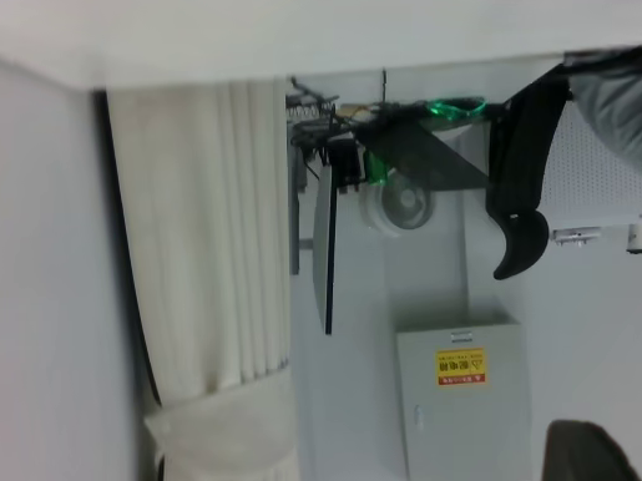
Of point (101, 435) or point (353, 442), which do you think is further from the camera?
point (353, 442)

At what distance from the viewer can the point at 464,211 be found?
3464mm

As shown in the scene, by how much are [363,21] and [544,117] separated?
2.208 meters

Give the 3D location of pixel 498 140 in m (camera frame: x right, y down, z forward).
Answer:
(0.641, -0.363, 2.765)

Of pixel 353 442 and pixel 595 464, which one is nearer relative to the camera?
pixel 595 464

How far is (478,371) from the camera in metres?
3.501

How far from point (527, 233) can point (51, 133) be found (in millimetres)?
2636

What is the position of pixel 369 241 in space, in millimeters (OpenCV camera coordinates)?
(224, 3, 3492)

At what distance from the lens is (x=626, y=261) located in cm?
343.9

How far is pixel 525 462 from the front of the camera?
352.5 cm

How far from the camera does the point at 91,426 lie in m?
0.706

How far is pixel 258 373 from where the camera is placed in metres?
0.848

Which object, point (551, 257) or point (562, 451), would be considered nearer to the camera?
point (562, 451)

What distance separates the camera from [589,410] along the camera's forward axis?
347.5 centimetres

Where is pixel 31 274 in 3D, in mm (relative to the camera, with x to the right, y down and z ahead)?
(-228, 27, 604)

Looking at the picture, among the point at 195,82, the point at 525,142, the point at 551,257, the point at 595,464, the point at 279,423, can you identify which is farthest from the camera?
the point at 551,257

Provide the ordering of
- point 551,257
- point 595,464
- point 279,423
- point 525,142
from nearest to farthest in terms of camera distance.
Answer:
point 595,464
point 279,423
point 525,142
point 551,257

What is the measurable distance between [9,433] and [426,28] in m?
0.420

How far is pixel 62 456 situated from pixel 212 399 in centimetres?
20.5

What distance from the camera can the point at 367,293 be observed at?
3.506 metres

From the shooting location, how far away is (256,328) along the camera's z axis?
0.839 m

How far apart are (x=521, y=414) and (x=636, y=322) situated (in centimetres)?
66.6

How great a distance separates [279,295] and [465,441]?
2.895m
